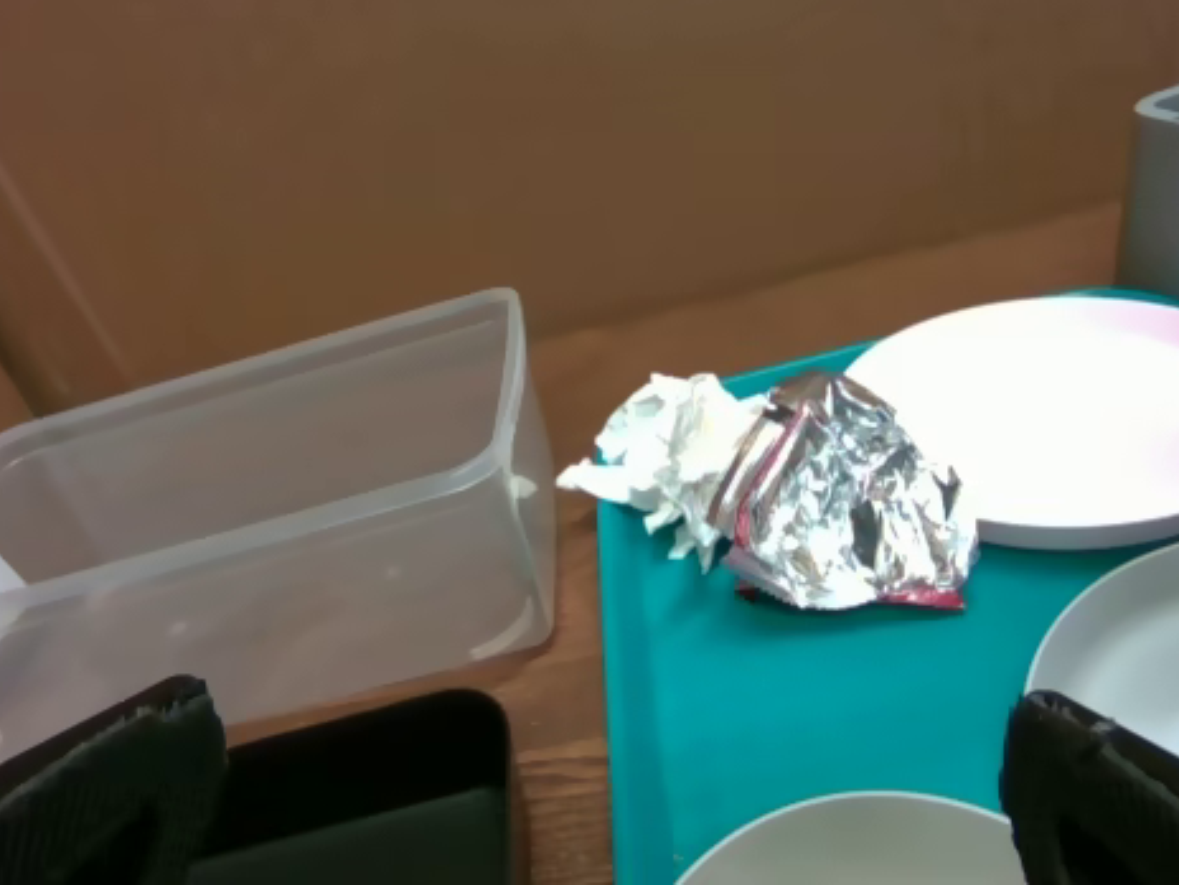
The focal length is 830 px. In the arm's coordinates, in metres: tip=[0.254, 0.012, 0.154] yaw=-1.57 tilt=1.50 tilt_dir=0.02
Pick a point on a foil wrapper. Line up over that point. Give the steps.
Foil wrapper: pixel (842, 514)
Where the gripper would land: below the image
Offset right in the image ~ 0.055 m
Offset up in the image ~ 0.181 m
Image right, in the arm's axes = (cos(yaw), sin(yaw)) = (cos(-1.57), sin(-1.57)) = (0.001, -1.000)
Image up, in the arm's axes = (-sin(yaw), cos(yaw)) = (1.000, 0.001)
Move = offset right * image right + offset up * image up = 0.055 * (0.001, -1.000) + 0.181 * (1.000, 0.001) = (0.181, -0.055) m
Target = tip + move = (0.254, 0.012) + (0.181, -0.055) = (0.435, -0.043) m
Distance to move = sqrt(0.181**2 + (-0.055)**2) = 0.189 m
Lined up before the move (within 0.02 m)? 0.189 >= 0.02, so no
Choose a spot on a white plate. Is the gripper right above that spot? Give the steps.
White plate: pixel (1111, 413)
Where the gripper would land: below the image
Offset right in the image ~ 0.190 m
Offset up in the image ~ 0.255 m
Image right, in the arm's axes = (cos(yaw), sin(yaw)) = (cos(-1.57), sin(-1.57)) = (0.001, -1.000)
Image up, in the arm's axes = (-sin(yaw), cos(yaw)) = (1.000, 0.001)
Move = offset right * image right + offset up * image up = 0.190 * (0.001, -1.000) + 0.255 * (1.000, 0.001) = (0.255, -0.190) m
Target = tip + move = (0.254, 0.012) + (0.255, -0.190) = (0.509, -0.178) m
Distance to move = sqrt(0.255**2 + (-0.190)**2) = 0.318 m
Lined up (within 0.02 m)? 0.318 >= 0.02, so no
